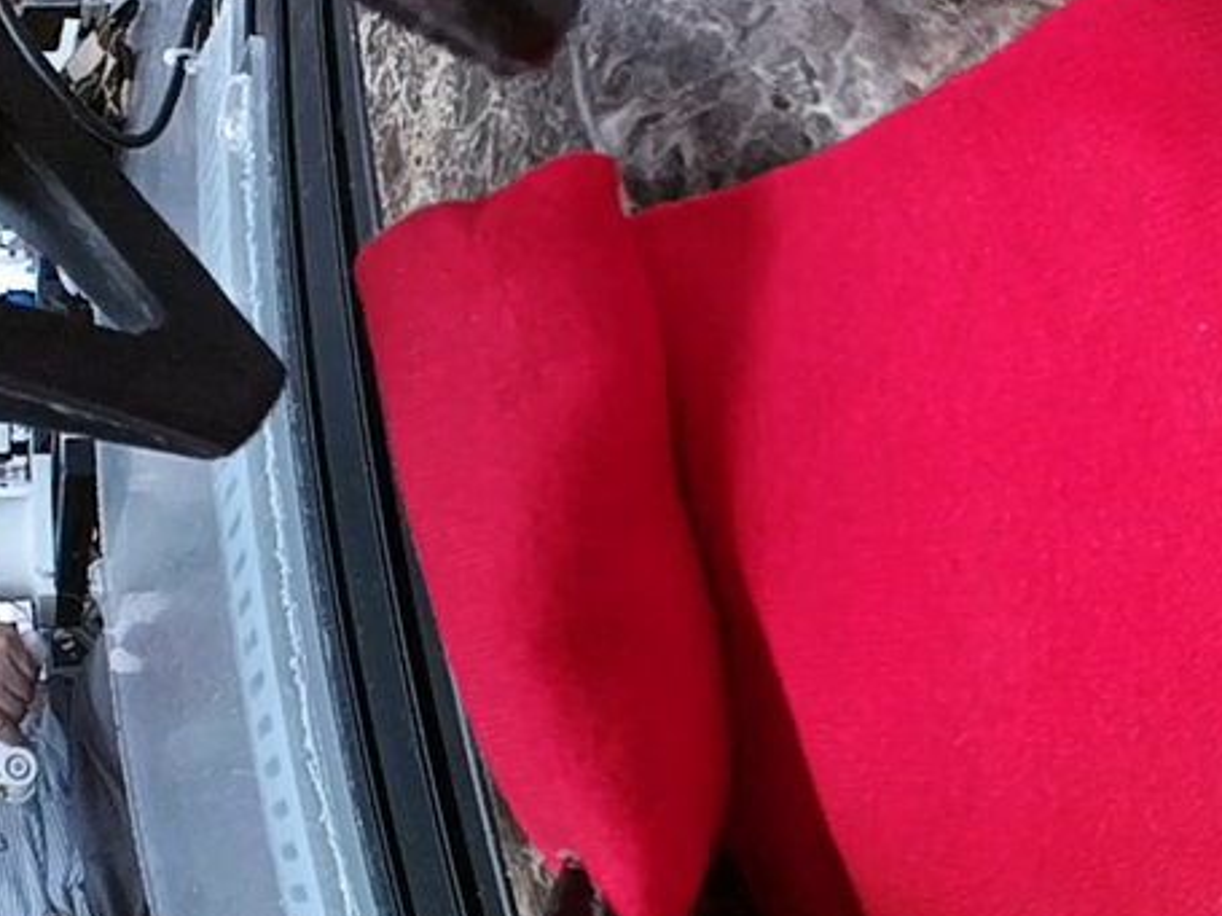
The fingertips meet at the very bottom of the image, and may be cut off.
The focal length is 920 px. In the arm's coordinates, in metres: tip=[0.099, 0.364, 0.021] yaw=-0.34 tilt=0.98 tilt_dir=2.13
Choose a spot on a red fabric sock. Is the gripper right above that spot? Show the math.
Red fabric sock: at (978, 517)
Where the gripper would land: (724, 874)
Error right in the picture ≈ 0.027 m
Error up in the picture ≈ 0.034 m
Picture right, in the arm's axes = (cos(yaw), sin(yaw)) = (cos(-0.34), sin(-0.34)) = (0.943, -0.333)
Picture up, in the arm's axes = (-sin(yaw), cos(yaw)) = (0.333, 0.943)
Move = error right × picture right + error up × picture up = 0.027 × (0.943, -0.333) + 0.034 × (0.333, 0.943) = (0.037, 0.023) m
Target = tip + move = (0.099, 0.364) + (0.037, 0.023) = (0.136, 0.387) m
Distance to move = √(0.037² + 0.023²) = 0.044 m
Lined up (within 0.02 m)? 0.044 ≥ 0.02, so no
